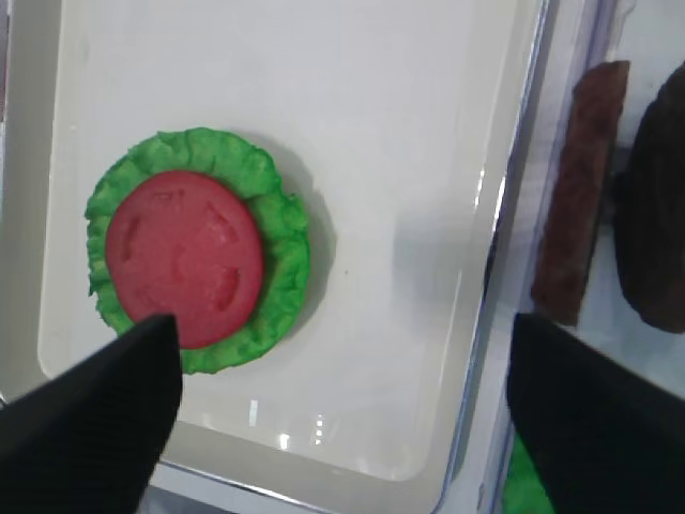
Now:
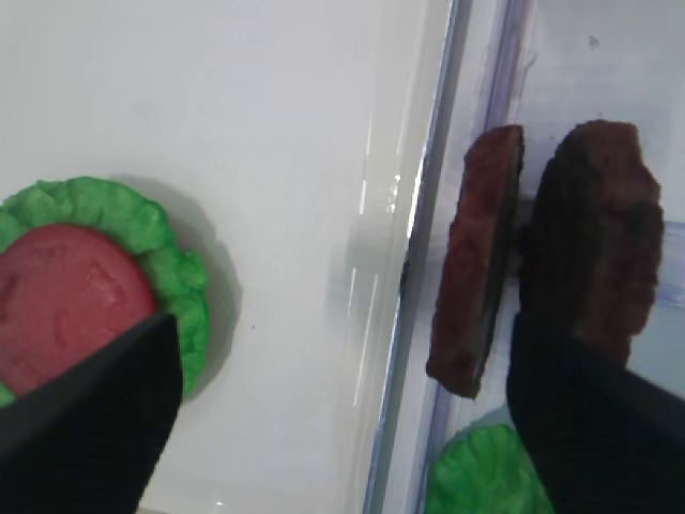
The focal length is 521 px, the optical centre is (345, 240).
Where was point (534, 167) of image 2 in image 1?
[631, 114]
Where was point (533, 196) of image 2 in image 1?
[630, 143]
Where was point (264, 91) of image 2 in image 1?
[363, 46]
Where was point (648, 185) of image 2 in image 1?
out of view
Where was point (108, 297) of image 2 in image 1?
[220, 237]
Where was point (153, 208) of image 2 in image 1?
[261, 155]
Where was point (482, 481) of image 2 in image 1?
hidden
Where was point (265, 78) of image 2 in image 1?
[364, 34]
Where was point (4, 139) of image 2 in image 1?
[124, 98]
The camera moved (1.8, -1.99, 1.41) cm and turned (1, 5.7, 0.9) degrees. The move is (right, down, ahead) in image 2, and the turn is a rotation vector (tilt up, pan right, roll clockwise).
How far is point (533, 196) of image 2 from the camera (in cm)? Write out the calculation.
Match in image 1: (630, 143)
Lens distortion: small
With the camera's turn undone = (630, 143) rotated by (-1, -5.7, -0.9) degrees = (564, 153)
Parallax in y = 153 - 196 = -43 px
Pixels from centre = 153 - 240 = -87 px
Depth = (focal length × move down - pixels from centre × move ahead) / parallax = (521 × (-1.99) - (-87) × 1.41) / (-43) = (-1036.79 - (-122.67)) / (-43) = -914.12 / (-43) = 21.3 cm
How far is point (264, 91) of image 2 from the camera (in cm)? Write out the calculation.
Match in image 1: (363, 46)
Lens distortion: small
With the camera's turn undone = (363, 46) rotated by (-1, -5.7, -0.9) degrees = (308, 56)
Parallax in x = 308 - 264 = 44 px
Pixels from centre = 308 - 345 = -37 px
Depth = (focal length × move right - pixels from centre × move ahead) / parallax = (521 × 1.8 - (-37) × 1.41) / 44 = (937.8 - (-52.17)) / 44 = 989.97 / 44 = 22.5 cm
